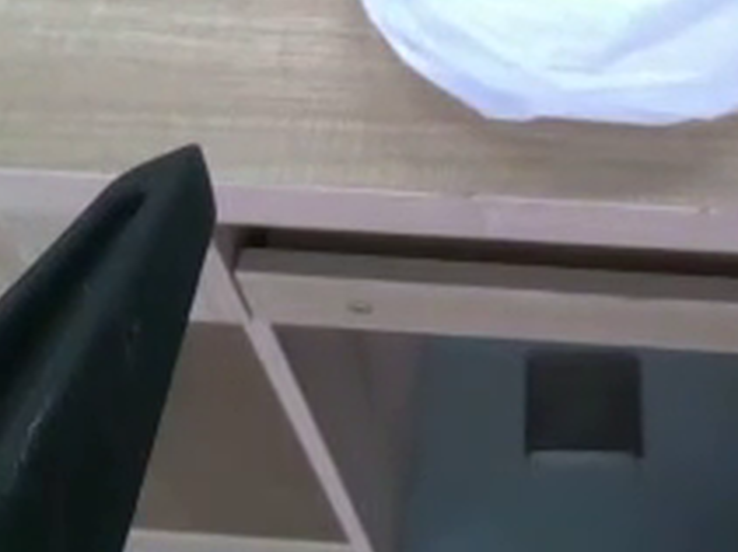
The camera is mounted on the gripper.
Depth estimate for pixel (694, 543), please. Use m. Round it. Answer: Pixel (694, 543) sits about 1.05 metres away.
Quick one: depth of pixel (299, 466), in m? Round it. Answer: Its depth is about 1.00 metres.
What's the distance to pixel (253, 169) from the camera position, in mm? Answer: Depth: 439 millimetres.
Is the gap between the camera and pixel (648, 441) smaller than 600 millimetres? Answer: no
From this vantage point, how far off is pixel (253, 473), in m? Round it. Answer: The depth is 1.00 metres.
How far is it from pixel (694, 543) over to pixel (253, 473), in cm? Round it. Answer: 41 centimetres
